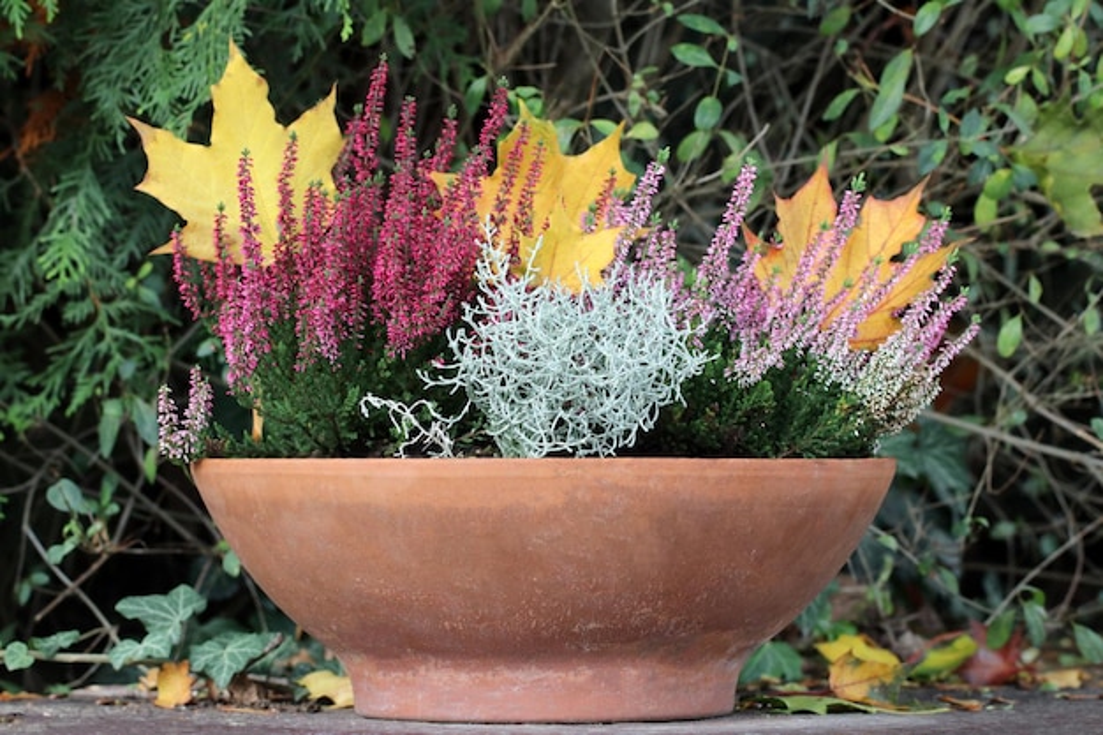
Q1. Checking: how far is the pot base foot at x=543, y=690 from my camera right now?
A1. 120.2 cm

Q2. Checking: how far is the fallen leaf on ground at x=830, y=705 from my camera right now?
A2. 136.6 cm

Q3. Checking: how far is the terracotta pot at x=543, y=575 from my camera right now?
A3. 116.8 cm

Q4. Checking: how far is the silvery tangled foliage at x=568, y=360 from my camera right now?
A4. 118.7 cm

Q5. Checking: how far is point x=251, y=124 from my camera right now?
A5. 129.9 cm

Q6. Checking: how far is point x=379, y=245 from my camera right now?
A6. 123.6 cm

